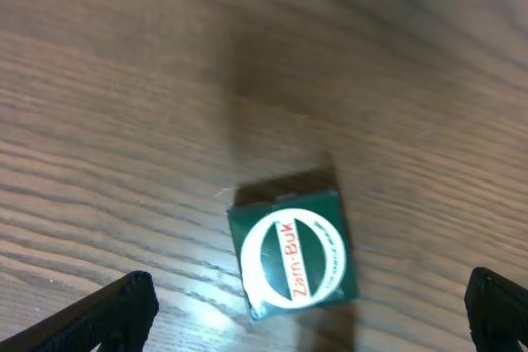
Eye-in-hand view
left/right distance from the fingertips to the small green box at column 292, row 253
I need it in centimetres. left by 0.5 centimetres
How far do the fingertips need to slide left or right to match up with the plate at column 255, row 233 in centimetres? No plate in view, so I can't say.
